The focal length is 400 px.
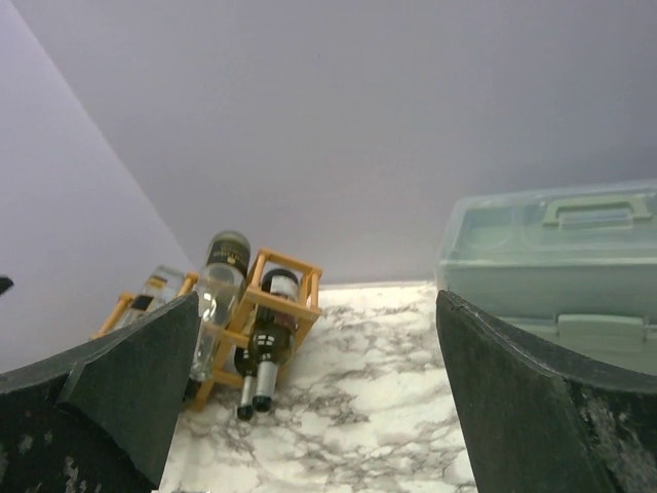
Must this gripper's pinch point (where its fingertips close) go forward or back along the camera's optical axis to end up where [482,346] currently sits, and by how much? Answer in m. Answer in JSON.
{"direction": "back", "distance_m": 0.048}

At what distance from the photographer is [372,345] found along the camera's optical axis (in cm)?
77.8

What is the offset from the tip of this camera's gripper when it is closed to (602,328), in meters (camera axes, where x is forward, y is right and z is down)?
(0.344, 0.341, 0.078)

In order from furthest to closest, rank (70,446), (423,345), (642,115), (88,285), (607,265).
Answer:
1. (88,285)
2. (423,345)
3. (642,115)
4. (607,265)
5. (70,446)

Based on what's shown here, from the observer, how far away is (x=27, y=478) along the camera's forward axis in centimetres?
6.9

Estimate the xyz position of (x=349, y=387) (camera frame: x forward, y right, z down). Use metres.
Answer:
(0.715, 0.032, 0.246)

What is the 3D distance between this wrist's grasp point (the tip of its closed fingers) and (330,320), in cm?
74.5

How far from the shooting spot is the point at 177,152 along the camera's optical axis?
2.934ft

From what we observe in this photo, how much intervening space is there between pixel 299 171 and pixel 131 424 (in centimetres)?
75.2

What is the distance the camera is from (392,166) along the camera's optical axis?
2.473ft

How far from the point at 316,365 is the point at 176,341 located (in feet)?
2.26

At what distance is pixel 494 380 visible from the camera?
0.309 feet

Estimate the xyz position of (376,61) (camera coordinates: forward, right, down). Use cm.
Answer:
(64.5, 7.2, -30.3)

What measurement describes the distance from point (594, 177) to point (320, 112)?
0.47m

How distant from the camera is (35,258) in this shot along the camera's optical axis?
77.2 cm

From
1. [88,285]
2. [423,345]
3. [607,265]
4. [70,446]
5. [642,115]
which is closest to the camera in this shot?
[70,446]

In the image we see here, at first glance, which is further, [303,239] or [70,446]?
[303,239]

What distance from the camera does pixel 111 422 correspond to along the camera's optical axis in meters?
0.09

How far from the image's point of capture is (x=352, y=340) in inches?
31.85

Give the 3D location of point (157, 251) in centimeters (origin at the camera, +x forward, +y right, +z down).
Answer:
(102.6, -44.5, 0.4)

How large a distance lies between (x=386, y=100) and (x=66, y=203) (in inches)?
27.03

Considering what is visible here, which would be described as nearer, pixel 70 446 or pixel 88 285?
pixel 70 446

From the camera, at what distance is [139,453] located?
0.337 ft

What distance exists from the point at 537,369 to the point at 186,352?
4.24 inches

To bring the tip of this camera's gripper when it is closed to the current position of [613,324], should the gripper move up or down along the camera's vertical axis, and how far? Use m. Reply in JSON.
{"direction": "down", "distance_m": 0.071}

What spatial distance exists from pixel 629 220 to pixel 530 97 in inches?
9.17

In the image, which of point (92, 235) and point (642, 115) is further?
point (92, 235)
